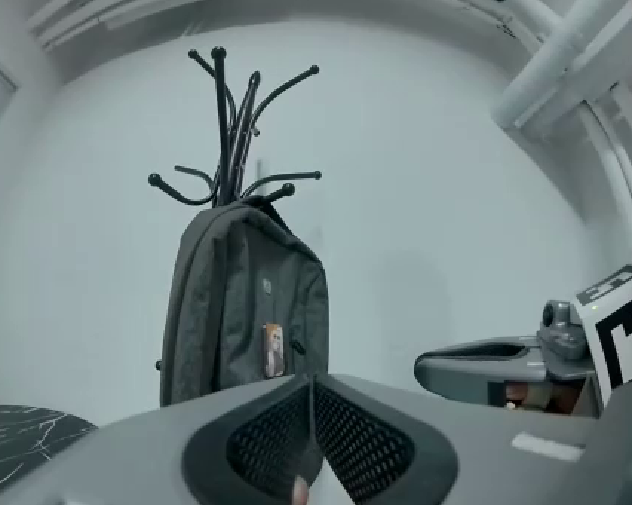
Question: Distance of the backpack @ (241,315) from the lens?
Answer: about 24.8 cm

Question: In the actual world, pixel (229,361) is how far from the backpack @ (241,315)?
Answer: about 5.5 cm

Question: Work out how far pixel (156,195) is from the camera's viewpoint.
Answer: about 64.9 cm

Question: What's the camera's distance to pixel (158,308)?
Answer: about 54.9 cm

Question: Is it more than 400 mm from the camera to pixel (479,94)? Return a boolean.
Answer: true

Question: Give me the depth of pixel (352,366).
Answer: about 56.0 cm

